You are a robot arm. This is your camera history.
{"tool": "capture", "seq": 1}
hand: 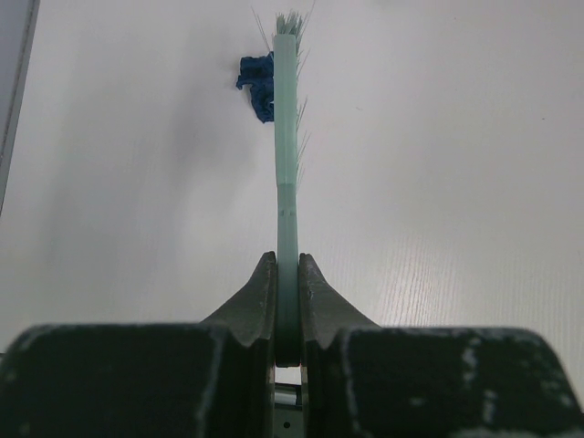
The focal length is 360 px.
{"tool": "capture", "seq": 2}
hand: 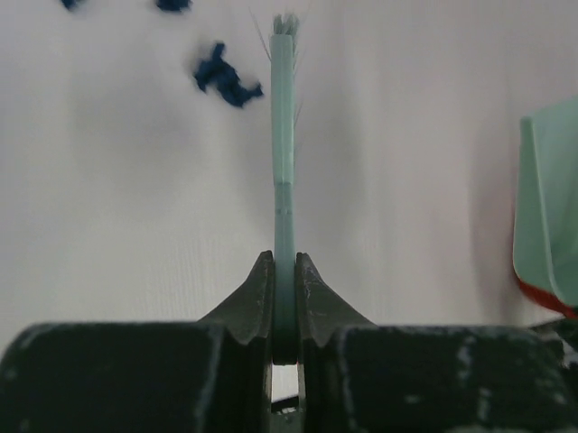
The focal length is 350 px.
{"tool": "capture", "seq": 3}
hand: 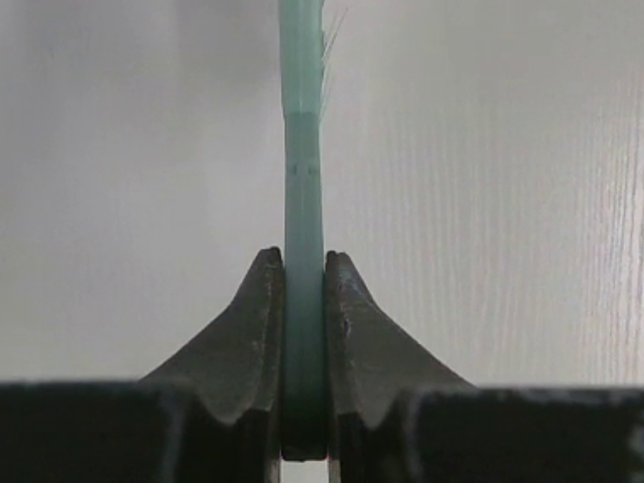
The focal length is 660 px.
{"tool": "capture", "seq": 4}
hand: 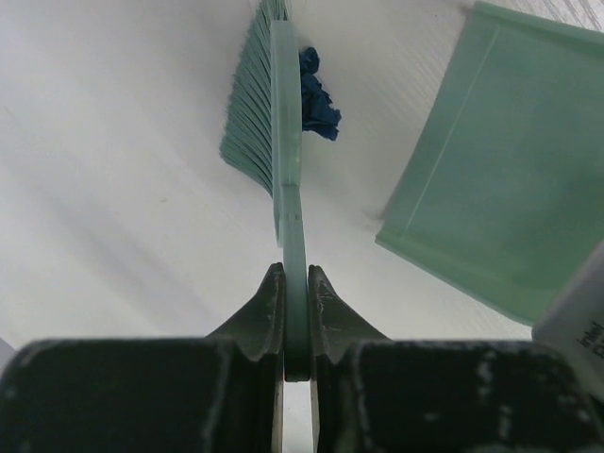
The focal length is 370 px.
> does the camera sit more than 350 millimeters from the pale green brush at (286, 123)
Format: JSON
{"answer": false}
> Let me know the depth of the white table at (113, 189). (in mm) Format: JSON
{"answer_mm": 295}
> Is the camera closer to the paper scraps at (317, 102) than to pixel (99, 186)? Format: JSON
{"answer": true}
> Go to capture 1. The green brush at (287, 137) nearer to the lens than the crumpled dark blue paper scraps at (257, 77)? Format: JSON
{"answer": true}
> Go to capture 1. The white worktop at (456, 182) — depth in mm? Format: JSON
{"answer_mm": 374}
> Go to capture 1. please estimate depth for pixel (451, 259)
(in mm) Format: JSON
{"answer_mm": 369}
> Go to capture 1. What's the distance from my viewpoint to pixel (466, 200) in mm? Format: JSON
{"answer_mm": 373}
